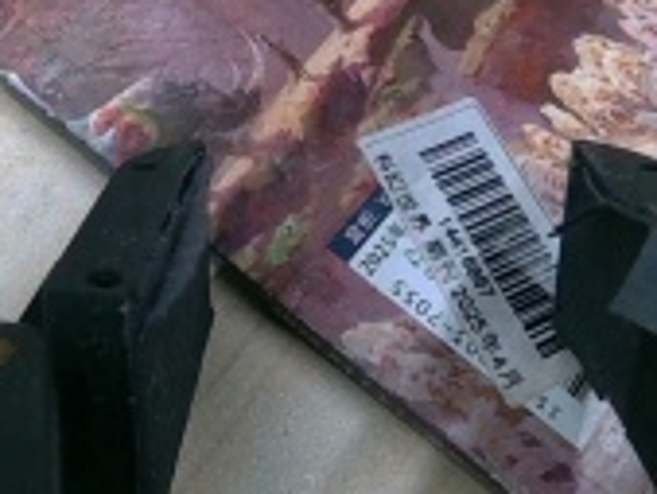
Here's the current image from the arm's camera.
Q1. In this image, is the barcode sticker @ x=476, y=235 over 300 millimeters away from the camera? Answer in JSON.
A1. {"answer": false}

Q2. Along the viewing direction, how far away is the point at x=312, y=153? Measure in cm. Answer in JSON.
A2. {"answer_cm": 11.6}

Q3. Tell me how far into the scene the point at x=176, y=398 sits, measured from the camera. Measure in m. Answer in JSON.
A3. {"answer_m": 0.081}

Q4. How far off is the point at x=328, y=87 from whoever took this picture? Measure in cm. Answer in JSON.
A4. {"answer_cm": 12.0}

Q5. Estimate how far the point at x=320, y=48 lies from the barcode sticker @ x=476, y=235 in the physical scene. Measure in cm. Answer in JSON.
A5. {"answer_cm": 3.5}

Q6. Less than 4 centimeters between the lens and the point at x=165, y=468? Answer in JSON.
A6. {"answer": false}

